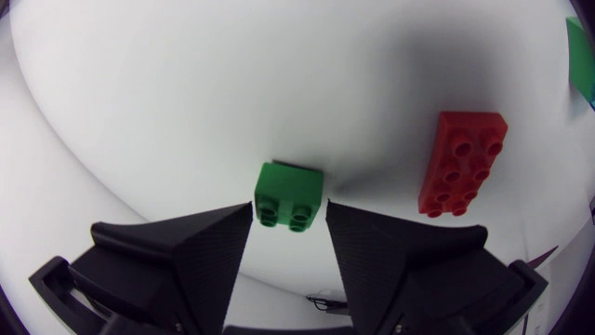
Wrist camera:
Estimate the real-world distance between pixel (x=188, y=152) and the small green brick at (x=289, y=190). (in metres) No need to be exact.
About 0.08 metres
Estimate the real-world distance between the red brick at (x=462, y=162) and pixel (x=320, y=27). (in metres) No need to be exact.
About 0.08 metres
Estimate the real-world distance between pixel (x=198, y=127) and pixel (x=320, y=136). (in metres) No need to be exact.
About 0.07 metres
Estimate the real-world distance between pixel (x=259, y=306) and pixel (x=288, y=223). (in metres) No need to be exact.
About 0.68 metres
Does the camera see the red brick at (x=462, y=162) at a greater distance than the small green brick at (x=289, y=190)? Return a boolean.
False
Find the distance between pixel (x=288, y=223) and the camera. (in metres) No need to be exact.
About 0.11 metres
